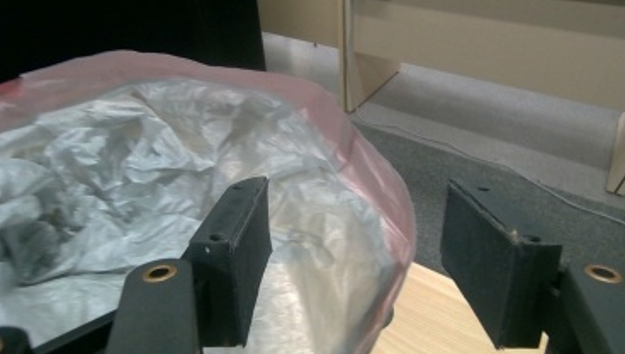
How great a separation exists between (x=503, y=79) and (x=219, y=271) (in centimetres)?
159.2

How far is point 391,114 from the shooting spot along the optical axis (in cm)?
186.9

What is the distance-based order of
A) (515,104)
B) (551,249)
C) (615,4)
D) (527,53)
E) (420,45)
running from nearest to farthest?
(551,249)
(615,4)
(527,53)
(420,45)
(515,104)

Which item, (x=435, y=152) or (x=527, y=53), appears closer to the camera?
(x=527, y=53)

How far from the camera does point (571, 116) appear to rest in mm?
1783

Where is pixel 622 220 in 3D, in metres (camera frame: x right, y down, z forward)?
(1.113, 0.156, 1.285)

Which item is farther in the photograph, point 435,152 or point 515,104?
point 515,104

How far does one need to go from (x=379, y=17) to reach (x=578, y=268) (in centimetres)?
166.9

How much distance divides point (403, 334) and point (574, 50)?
1.297m

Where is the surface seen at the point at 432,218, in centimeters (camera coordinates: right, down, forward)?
(43.9, 15.3, 134.1)

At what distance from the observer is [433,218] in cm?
134.0

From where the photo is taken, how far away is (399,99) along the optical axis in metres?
1.977

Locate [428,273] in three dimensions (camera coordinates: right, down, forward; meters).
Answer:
(0.141, 0.116, 0.443)

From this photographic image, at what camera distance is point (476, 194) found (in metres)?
0.088

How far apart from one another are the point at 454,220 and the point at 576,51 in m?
1.487

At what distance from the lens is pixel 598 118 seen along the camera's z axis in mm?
1765

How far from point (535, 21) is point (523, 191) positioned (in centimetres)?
62.0

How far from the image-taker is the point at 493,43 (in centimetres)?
136.1

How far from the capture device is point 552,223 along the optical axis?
1.289m

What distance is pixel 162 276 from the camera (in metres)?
0.068

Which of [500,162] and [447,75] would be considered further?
[447,75]

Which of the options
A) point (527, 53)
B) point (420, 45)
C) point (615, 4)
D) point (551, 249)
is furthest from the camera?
point (420, 45)

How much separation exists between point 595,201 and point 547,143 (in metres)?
0.366
